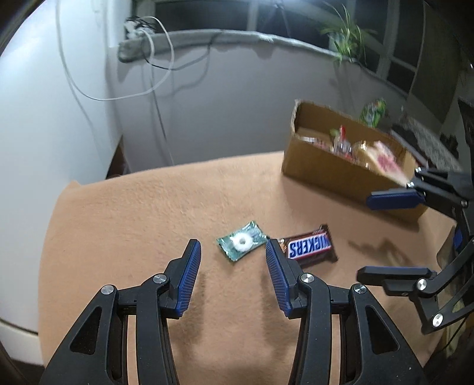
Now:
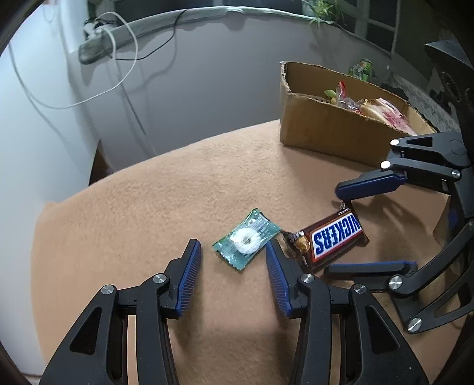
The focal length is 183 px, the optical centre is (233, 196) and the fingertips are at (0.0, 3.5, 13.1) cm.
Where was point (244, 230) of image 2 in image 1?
[241, 234]
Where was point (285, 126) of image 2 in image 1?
[287, 159]
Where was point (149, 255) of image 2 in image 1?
[166, 239]
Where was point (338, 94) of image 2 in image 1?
[338, 135]
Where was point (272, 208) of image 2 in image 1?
[264, 221]
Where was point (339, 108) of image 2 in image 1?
[331, 152]
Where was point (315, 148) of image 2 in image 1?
[309, 180]
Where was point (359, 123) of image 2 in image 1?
[346, 166]
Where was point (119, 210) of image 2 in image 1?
[145, 201]
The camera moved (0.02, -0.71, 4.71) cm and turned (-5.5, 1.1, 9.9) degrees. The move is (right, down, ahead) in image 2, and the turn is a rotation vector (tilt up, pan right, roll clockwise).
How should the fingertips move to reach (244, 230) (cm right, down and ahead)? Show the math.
Match in image 1: (241, 234)
Lens distortion: small
With the camera's turn undone = (241, 234) rotated by (5.5, -1.1, -9.9) degrees = (242, 214)
Parallax in y = 214 - 230 = -16 px
Pixels from centre = 214 - 196 = 18 px
Depth = (focal length · move down - pixels from centre · move ahead) / parallax = (183 · (-0.71) - 18 · 4.71) / (-16) = (-129.93 - 84.78) / (-16) = -214.71 / (-16) = 13.4 cm
Right of the camera = (x - centre x) · depth / focal length = (244 - 233) · 13.4 / 183 = 0.8 cm
Down from the camera = (y - centre y) · depth / focal length = (230 - 196) · 13.4 / 183 = 2.5 cm
From the fingertips = (right, down, depth) - fingertips = (0.8, 2.5, 13.4) - (0.0, 3.5, 13.1) = (0.8, -1.0, 0.3) cm
Would the fingertips close on that exact spot? maybe
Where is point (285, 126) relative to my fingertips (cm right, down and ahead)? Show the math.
Match in image 1: (287, 159)
Lens distortion: too large to triangulate
Depth by eye ≈ 16.6 cm
Right of the camera ≈ 5.2 cm
Down from the camera ≈ -6.9 cm
From the fingertips = (right, down, depth) - fingertips = (5.2, -6.9, 16.6) - (0.0, 3.5, 13.1) = (5.2, -10.4, 3.5) cm
Would the fingertips close on that exact spot? no
